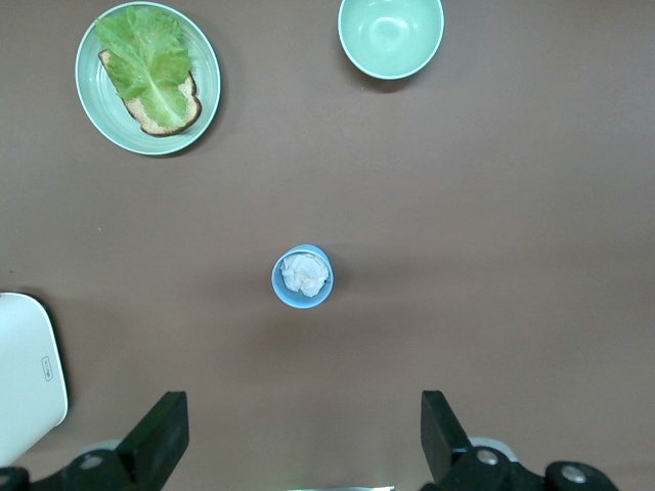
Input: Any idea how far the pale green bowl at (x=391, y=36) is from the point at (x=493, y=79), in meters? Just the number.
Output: 0.158
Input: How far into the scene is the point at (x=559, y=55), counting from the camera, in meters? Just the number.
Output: 0.554
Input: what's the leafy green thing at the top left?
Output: a lettuce leaf
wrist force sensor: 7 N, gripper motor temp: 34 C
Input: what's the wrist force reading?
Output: The wrist force sensor reads 7 N.
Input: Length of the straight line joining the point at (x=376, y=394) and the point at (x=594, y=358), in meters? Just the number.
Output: 0.358
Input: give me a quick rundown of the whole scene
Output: A brown surface seen from above, with a plate holding bread and lettuce at the top left and a mint green bowl at the top. A small blue cup with something white and crumpled in it sits near the middle. There's a rounded white object at the left edge, and two black gripper fingers come in from the bottom.
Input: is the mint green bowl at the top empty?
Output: Yes, there's nothing in it.
